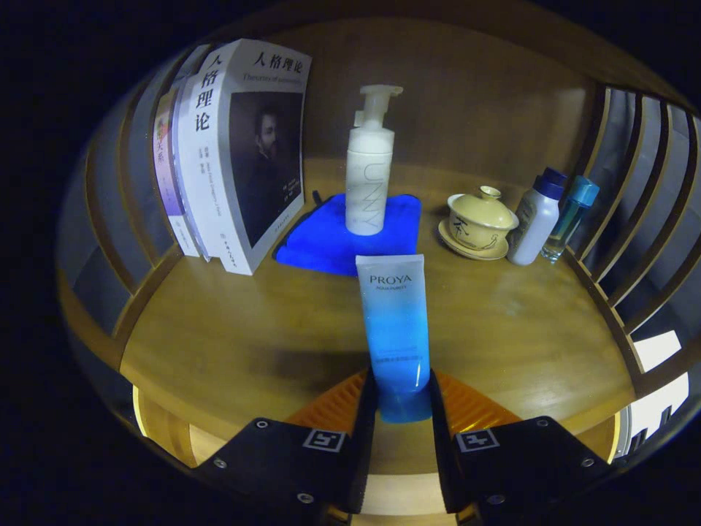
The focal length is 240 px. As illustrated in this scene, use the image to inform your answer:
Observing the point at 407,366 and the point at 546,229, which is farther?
the point at 546,229

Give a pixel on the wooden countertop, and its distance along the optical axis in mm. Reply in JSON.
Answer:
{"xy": [234, 343], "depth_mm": 169}

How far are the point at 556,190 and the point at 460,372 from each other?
22.0cm

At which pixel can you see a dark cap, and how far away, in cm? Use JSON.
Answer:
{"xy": [549, 183], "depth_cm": 16.5}

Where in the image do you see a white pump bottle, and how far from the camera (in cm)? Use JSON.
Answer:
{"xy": [369, 172], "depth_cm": 20.3}

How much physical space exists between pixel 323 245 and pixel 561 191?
0.252 metres

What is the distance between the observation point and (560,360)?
13.1cm

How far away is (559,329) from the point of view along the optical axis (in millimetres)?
157

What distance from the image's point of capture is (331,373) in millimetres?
151

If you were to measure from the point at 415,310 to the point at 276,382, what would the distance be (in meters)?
0.115

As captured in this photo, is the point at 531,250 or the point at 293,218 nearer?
the point at 531,250

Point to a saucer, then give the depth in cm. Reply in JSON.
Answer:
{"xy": [479, 254], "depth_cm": 22.8}

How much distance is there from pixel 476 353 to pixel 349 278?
13.5 cm

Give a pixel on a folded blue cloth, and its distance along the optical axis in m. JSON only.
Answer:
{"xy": [326, 237], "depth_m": 0.236}

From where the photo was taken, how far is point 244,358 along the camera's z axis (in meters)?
0.159

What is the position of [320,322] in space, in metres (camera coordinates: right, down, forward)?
(-0.025, 0.054, 0.186)

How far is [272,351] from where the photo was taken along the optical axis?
165 mm

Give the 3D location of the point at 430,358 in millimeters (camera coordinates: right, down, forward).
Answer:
(56, 81, 156)

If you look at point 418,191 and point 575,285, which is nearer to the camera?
point 575,285

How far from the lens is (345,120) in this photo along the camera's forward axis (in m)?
0.254

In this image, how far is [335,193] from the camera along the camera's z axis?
1.092ft

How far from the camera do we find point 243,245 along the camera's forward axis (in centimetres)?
20.9

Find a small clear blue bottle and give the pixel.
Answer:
[569,218]
